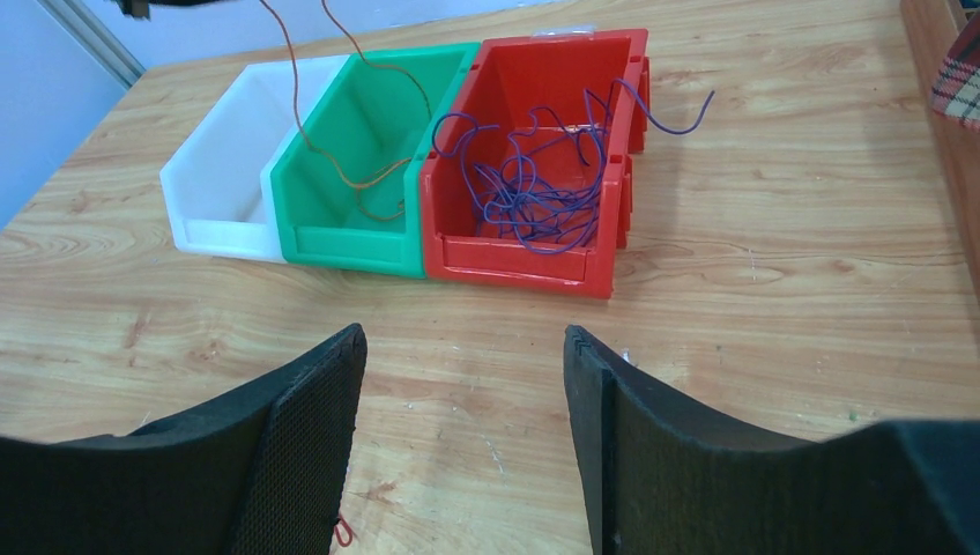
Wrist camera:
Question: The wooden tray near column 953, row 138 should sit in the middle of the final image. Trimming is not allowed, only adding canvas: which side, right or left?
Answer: Right.

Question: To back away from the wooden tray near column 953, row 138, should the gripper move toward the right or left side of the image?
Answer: Left.

